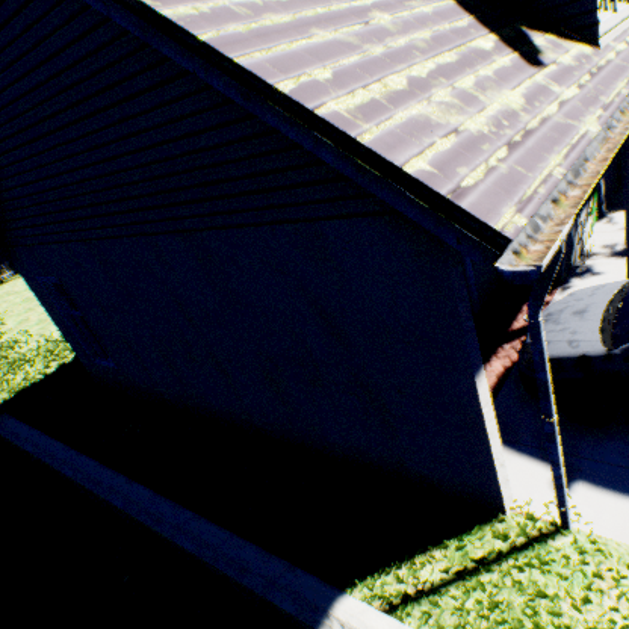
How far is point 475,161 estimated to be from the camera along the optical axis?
3241 millimetres

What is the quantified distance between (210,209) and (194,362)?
10.4ft

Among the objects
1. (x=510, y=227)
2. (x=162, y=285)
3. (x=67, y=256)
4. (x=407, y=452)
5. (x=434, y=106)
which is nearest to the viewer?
(x=510, y=227)

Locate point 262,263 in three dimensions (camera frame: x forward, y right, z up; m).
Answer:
(5.26, -0.53, 0.54)

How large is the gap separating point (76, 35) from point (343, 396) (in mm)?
4635

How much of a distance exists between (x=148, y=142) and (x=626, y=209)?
6872 millimetres

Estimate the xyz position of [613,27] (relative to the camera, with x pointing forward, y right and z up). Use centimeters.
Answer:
(606, 396, 379)

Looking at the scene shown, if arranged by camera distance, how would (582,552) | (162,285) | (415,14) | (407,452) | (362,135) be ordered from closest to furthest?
(362,135), (582,552), (415,14), (407,452), (162,285)

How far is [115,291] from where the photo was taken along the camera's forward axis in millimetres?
8042

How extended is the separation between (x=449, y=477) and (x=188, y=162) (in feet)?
14.3

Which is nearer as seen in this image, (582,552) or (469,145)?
(469,145)

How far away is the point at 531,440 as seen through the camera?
5737 millimetres

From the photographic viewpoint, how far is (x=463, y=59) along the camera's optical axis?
14.3ft

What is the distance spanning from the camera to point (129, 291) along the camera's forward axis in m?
7.72

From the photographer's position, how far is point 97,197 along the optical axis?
6.68 meters

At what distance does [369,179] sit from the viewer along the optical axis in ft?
10.8

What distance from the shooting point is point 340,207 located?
413cm

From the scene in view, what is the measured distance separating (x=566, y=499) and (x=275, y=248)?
3781 millimetres

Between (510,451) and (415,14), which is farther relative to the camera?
(510,451)

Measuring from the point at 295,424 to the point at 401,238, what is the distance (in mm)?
3764

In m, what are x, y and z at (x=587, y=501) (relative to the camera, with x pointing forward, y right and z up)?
(4.79, 2.88, -1.96)

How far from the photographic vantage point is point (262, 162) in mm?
4426

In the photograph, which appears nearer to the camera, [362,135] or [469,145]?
[362,135]
